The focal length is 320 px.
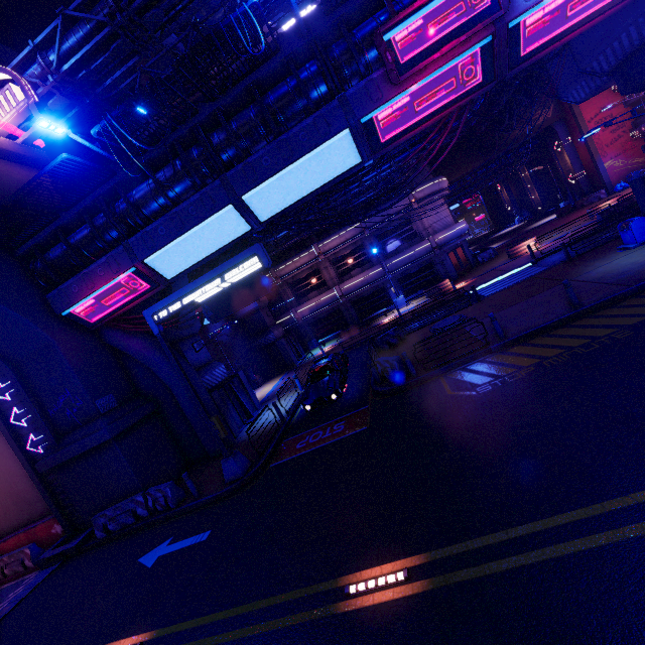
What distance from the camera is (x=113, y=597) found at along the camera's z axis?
30.5 ft

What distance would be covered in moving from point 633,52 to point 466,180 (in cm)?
2825

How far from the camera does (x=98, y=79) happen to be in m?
18.7

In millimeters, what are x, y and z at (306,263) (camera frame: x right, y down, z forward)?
(-1565, -5907, 32312)

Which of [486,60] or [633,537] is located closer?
[633,537]

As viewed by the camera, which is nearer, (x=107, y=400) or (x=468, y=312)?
(x=107, y=400)

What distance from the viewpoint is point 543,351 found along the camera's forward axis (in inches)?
408

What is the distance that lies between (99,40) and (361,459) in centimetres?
2327

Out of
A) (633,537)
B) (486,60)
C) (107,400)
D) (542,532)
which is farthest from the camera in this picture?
(107,400)

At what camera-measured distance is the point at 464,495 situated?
652cm

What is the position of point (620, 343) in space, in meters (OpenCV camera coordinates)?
(8.07, 0.56, 8.73)

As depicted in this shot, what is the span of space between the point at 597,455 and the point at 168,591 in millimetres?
10323

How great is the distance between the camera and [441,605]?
4.81 meters

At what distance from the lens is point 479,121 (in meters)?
30.0

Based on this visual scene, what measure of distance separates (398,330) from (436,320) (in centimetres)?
243

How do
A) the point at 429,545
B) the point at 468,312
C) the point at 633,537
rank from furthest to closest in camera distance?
the point at 468,312 > the point at 429,545 > the point at 633,537

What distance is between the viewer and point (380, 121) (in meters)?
11.2

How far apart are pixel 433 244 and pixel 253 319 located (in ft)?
59.6

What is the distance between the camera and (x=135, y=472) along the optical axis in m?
14.1

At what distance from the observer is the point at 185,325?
61.8 feet

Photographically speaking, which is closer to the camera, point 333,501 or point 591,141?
point 333,501

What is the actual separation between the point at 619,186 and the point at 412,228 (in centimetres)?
2063

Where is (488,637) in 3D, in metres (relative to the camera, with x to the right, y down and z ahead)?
(2.15, 4.08, 4.18)
